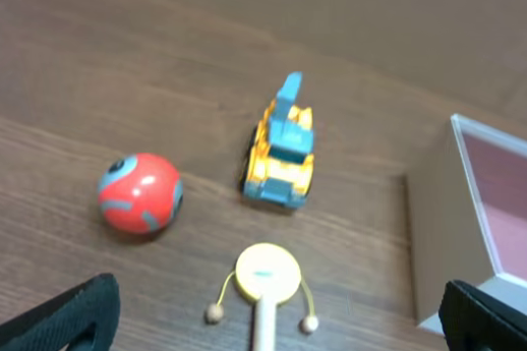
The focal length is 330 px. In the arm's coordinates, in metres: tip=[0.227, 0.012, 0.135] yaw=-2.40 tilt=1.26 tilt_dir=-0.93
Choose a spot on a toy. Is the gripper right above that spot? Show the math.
Toy: at (139, 187)
Spot straight below the gripper: below the image
Error right in the image ≈ -0.070 m
Error up in the image ≈ 0.105 m
Image right, in the arm's axes = (cos(yaw), sin(yaw)) = (cos(-2.40), sin(-2.40)) = (-0.737, -0.675)
Image up, in the arm's axes = (-sin(yaw), cos(yaw)) = (0.675, -0.737)
Move = error right × image right + error up × image up = -0.070 × (-0.737, -0.675) + 0.105 × (0.675, -0.737) = (0.122, -0.030) m
Target = tip + move = (0.227, 0.012) + (0.122, -0.030) = (0.349, -0.018) m
Distance to move = √(0.122² + (-0.030)²) = 0.126 m
Lined up (within 0.02 m)? 0.126 ≥ 0.02, so no
